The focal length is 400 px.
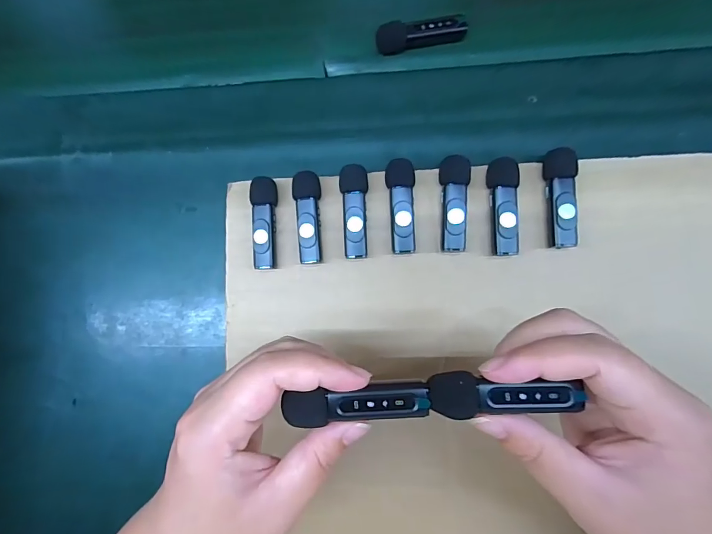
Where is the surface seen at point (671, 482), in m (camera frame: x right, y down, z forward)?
(0.117, 0.081, 0.165)

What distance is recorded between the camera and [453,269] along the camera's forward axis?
282 mm

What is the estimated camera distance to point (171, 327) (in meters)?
0.282

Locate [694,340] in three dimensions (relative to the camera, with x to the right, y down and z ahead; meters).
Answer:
(0.206, 0.046, 0.273)

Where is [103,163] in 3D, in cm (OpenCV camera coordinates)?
(-20.0, -8.2, 29.4)

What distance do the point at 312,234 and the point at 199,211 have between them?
3.62 inches

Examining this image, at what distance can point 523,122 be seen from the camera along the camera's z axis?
0.302m

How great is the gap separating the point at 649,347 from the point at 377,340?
16.8 centimetres

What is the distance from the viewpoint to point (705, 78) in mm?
302

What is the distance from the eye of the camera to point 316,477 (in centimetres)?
17.2

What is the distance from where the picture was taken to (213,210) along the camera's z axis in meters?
0.287

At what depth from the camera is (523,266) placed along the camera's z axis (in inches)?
11.24

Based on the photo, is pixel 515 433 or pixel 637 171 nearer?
pixel 515 433

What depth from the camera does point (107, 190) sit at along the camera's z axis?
0.292 meters

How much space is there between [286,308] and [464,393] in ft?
0.473

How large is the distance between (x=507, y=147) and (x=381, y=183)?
97 mm

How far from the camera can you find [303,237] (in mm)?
271

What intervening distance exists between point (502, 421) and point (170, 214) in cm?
25.5

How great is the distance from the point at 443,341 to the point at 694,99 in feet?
0.790

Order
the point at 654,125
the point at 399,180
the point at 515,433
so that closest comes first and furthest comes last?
the point at 515,433 → the point at 399,180 → the point at 654,125

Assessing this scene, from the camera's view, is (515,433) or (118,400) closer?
(515,433)

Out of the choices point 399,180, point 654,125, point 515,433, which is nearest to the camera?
point 515,433

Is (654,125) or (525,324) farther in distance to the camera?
(654,125)
